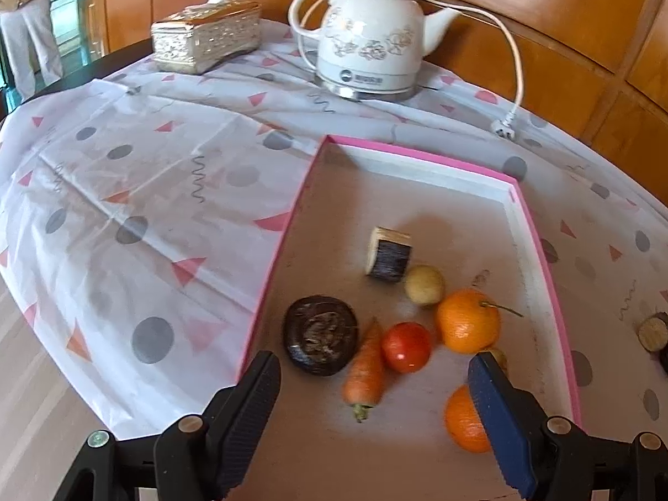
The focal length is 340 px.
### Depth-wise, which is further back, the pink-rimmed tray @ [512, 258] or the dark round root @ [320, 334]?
pink-rimmed tray

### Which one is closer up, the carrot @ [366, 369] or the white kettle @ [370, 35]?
carrot

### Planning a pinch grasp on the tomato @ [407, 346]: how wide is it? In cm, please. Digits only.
2.9

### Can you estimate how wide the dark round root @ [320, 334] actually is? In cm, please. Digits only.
4.1

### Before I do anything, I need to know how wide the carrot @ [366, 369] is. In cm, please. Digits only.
1.9

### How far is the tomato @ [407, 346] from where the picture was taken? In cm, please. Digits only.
17.6

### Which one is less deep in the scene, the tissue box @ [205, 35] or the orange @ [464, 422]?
orange

